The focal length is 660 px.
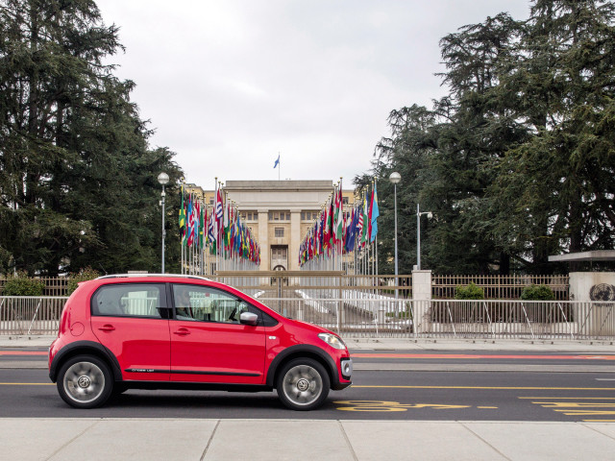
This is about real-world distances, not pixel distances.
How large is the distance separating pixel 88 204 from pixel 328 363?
36237mm

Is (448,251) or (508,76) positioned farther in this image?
(448,251)

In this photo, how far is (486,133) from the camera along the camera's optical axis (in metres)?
43.0

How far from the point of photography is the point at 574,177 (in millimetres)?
31844

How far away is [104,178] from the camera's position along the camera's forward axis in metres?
43.0

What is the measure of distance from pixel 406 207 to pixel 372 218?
27.0 m

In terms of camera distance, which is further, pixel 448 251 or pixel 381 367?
pixel 448 251

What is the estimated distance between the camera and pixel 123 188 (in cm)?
4734

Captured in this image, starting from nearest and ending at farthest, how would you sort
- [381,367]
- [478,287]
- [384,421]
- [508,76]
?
[384,421]
[381,367]
[478,287]
[508,76]

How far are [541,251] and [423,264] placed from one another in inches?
709

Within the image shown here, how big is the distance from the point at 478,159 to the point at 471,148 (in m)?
1.65

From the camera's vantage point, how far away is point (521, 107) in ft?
123

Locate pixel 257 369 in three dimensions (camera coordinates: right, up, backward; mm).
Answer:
(-669, -1842, -8742)

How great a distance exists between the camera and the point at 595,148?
2975 centimetres

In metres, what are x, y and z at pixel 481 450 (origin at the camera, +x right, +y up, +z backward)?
(1.75, -2.21, -6.59)

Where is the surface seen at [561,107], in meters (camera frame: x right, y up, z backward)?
(12.85, 6.24, -33.31)

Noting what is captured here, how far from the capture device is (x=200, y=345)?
28.9ft

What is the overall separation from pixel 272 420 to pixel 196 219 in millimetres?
28192

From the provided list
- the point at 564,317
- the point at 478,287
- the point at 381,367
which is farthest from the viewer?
the point at 478,287

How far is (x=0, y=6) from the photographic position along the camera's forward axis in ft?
121

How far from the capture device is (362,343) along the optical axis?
2177cm

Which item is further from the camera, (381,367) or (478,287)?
(478,287)

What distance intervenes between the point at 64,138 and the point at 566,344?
32.8m
